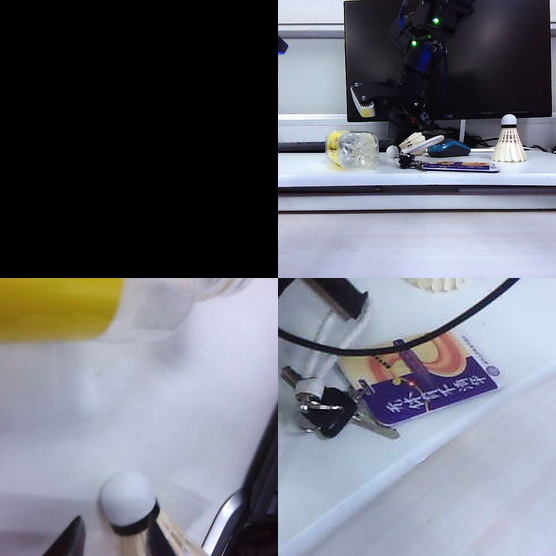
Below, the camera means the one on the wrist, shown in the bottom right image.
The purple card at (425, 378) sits 14.1 inches from the camera.
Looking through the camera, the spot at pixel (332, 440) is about 12.2 inches away.
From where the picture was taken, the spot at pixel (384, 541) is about 13.2 inches away.
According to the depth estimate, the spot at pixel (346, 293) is 11.2 inches from the camera.
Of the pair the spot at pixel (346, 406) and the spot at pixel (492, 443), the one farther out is the spot at pixel (492, 443).
